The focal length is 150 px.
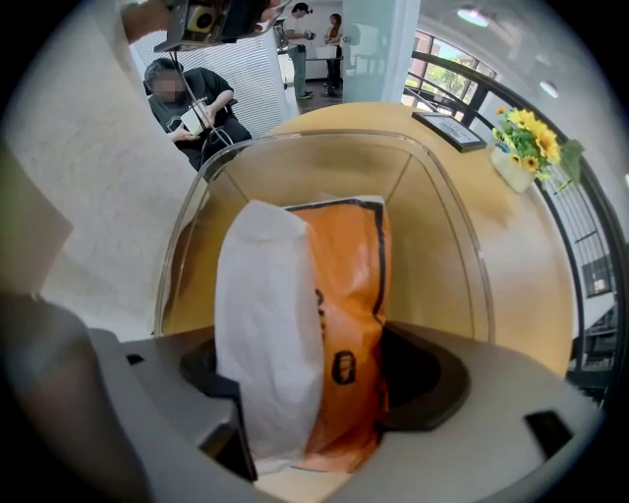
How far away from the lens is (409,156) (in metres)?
0.166

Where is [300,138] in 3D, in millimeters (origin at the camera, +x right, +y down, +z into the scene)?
(-22, -176, 199)

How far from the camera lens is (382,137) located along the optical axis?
17.9 cm

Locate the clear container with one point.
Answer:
(324,138)

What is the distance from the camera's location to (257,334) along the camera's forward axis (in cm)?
6.6

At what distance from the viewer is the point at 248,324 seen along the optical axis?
6.6 cm

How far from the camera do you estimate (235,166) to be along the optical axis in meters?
0.196

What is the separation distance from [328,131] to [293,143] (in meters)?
0.059

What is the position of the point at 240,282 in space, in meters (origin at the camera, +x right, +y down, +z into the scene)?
(-0.040, 0.017, 0.074)

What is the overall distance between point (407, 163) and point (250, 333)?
249 mm

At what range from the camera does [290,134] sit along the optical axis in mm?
202

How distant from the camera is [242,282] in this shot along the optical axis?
7.4 cm

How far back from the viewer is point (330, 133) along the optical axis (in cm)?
19.3
